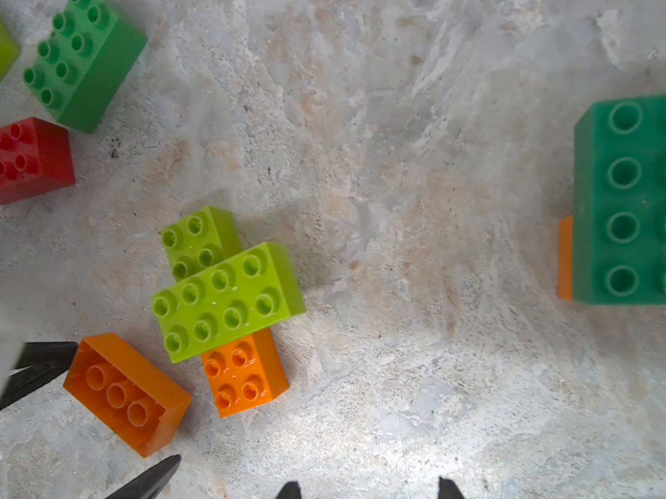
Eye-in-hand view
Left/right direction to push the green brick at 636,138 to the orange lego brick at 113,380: left.
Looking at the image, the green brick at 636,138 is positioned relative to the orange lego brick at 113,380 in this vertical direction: up.
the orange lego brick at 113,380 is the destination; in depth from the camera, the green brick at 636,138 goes farther
